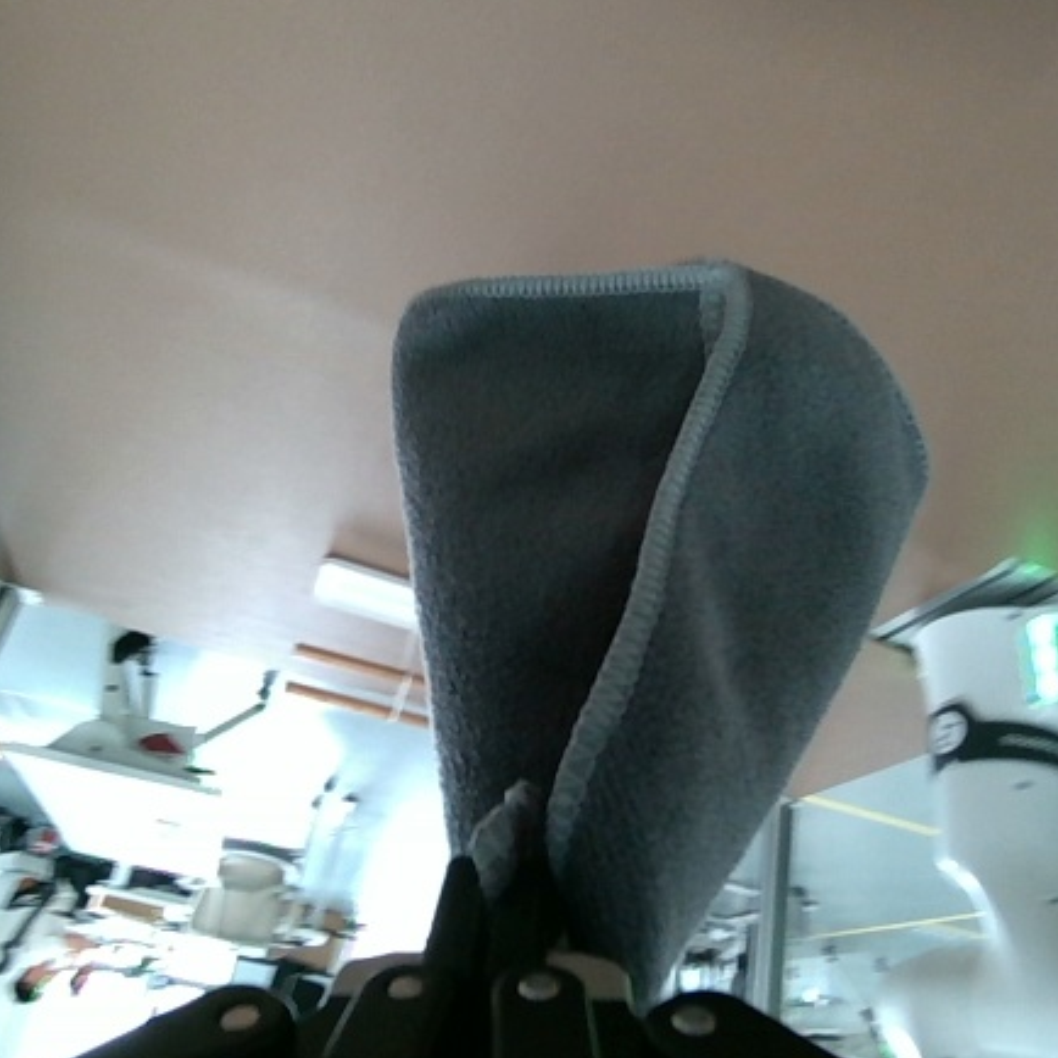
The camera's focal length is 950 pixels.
(1) Tell me the width of the towel at (664, 464) in the real world. Give it in cm.
Solution: 8.6
(2) what depth is the towel at (664, 464) at
Give it in cm.
Solution: 18.0
(3) Give me a length estimate for the towel at (664, 464). Give it in cm.
Solution: 12.5
